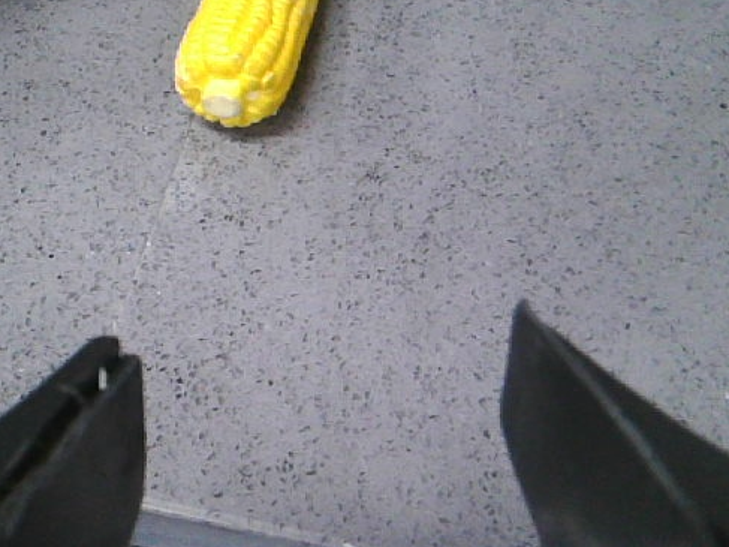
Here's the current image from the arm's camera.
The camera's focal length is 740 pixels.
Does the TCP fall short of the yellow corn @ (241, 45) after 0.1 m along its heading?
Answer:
Yes
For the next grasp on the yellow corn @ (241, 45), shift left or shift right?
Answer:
Left, as far as I can tell.
